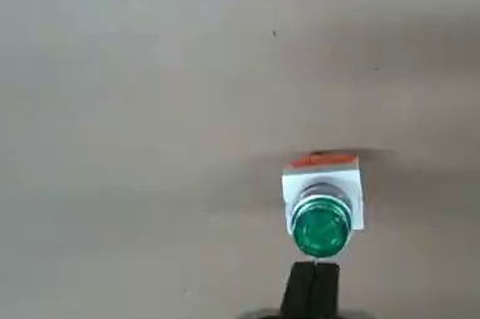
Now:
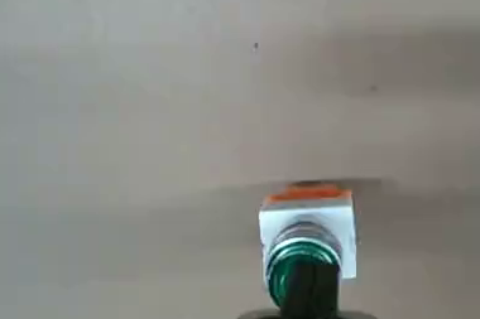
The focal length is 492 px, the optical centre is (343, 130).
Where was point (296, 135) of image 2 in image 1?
[310, 112]
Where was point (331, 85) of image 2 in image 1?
[341, 68]
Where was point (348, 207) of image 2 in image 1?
[356, 171]
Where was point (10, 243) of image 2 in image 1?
[62, 211]
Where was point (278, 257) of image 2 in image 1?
[300, 212]
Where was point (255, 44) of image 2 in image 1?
[274, 33]
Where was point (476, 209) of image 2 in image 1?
[469, 176]
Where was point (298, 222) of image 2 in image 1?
[316, 183]
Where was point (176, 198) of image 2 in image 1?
[206, 169]
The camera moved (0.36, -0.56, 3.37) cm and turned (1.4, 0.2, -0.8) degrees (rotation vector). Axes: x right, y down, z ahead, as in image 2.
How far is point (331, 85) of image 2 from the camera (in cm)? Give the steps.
Same point in image 1: (341, 68)
Lens distortion: small
Without the rotation = (341, 68) rotated by (-1.4, -0.2, 0.8) degrees = (340, 80)
Parallax in x = 340 − 331 = 9 px, too small to triangulate
Depth ≈ 22.8 cm
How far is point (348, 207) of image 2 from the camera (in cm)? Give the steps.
Same point in image 1: (356, 171)
Lens distortion: small
Without the rotation = (356, 171) rotated by (-1.4, -0.2, 0.8) degrees = (354, 183)
Parallax in y = 183 − 207 = -24 px
Pixels from centre = 183 − 130 = 53 px
Depth = (focal length × move down − pixels from centre × move ahead) ÷ parallax = (492 × (-0.56) − 53 × 3.37) ÷ (-24) = (-275.52 − 178.61) ÷ (-24) = -454.13 ÷ (-24) = 18.9 cm
